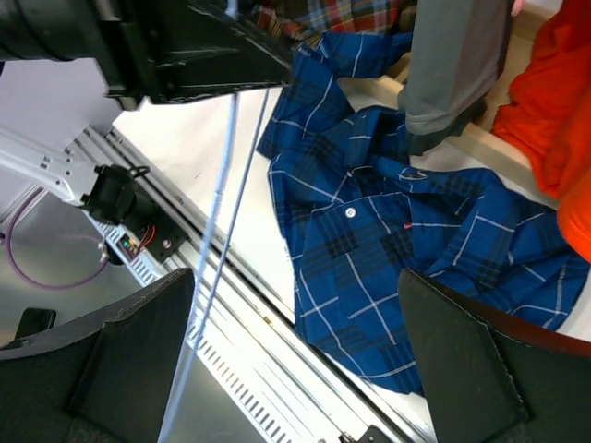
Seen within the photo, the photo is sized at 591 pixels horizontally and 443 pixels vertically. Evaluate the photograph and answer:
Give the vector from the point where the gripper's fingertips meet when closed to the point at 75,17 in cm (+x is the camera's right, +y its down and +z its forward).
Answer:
(-11.3, -12.6, 3.4)

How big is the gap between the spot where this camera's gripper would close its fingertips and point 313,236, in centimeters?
31.6

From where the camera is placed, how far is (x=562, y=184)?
40.2 centimetres

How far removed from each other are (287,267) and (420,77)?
1.184 feet

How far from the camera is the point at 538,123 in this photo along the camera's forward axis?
0.48 metres

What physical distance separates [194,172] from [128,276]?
223 millimetres

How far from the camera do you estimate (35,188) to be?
0.78m

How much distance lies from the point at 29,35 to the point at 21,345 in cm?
19.5

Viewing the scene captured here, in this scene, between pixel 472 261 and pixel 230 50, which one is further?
pixel 472 261

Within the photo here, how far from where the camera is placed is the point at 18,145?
17.99 inches

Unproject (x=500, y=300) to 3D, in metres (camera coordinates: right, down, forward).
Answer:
(0.233, 0.087, 0.417)

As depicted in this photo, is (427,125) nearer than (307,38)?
Yes

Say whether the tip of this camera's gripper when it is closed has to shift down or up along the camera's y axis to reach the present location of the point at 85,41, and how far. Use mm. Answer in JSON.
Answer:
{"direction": "up", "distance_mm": 119}

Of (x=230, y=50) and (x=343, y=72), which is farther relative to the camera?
(x=343, y=72)

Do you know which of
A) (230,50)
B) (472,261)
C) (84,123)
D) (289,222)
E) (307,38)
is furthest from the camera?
(84,123)

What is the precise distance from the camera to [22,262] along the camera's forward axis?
0.72 m

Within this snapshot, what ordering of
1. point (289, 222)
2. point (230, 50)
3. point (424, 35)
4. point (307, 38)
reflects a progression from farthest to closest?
point (307, 38) > point (289, 222) > point (424, 35) > point (230, 50)

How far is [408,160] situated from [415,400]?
339 millimetres

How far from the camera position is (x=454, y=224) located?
470mm

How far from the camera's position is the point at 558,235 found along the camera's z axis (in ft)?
1.35

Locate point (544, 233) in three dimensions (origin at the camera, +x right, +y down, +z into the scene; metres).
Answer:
(0.285, 0.009, 0.416)

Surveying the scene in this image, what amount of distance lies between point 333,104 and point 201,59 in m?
0.37

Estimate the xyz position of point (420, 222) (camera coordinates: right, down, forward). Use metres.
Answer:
(0.157, -0.003, 0.467)

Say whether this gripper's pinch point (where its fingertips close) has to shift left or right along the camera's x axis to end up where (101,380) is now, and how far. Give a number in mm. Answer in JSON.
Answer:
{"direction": "left", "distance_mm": 42}

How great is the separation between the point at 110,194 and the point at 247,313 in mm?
275

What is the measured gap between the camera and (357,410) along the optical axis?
1.553 feet

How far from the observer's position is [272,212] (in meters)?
0.61
